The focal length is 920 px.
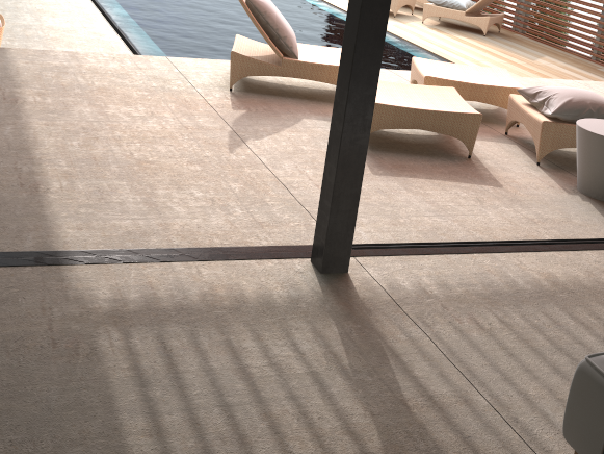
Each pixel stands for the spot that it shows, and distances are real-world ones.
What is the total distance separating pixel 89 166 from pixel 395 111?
1922mm

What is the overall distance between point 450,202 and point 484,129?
5.75 ft

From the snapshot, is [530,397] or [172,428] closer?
[172,428]

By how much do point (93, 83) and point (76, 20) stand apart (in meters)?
3.94

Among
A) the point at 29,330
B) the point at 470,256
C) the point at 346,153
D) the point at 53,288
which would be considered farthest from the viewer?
the point at 470,256

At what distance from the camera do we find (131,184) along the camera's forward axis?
452 cm

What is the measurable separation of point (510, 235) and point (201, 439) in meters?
2.37

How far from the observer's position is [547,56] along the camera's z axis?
11780 mm

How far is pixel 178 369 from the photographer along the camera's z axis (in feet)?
9.83

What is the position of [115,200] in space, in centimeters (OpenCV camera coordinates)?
(-87, -13, 430)

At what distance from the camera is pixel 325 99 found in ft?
22.0

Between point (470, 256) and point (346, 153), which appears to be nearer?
point (346, 153)

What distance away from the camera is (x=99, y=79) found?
635 cm

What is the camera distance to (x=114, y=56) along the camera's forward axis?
7.08 metres

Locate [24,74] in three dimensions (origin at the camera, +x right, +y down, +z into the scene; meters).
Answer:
(-1.89, -1.04, 6.21)

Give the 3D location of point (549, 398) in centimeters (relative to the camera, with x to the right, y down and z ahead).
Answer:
(82, 56, 314)

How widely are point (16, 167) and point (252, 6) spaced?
2.46m

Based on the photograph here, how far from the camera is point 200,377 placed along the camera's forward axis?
2.97m

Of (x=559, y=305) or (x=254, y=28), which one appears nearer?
(x=559, y=305)

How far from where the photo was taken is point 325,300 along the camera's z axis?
141 inches

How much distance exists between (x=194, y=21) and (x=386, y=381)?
8.37 m

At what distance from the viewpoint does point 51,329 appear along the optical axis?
123 inches

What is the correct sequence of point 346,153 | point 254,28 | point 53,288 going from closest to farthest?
point 53,288 → point 346,153 → point 254,28
